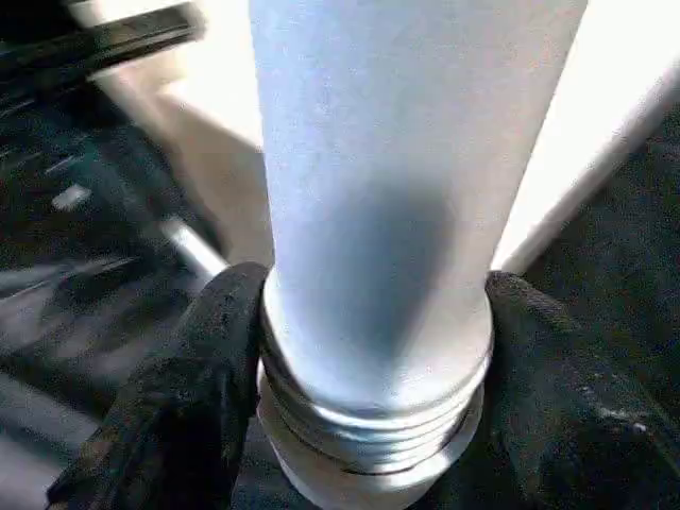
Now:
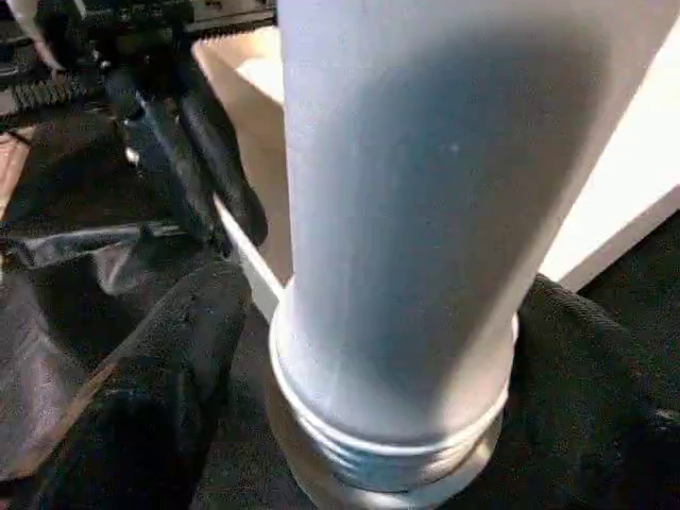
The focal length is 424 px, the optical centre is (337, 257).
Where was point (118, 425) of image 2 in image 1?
on the gripper
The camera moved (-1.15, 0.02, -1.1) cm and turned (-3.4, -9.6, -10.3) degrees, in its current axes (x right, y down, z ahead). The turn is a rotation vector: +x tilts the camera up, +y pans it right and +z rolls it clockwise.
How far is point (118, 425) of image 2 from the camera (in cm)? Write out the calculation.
In image 1: it moves with the camera, so can't triangulate
Depth by eye ≈ 5.7 cm
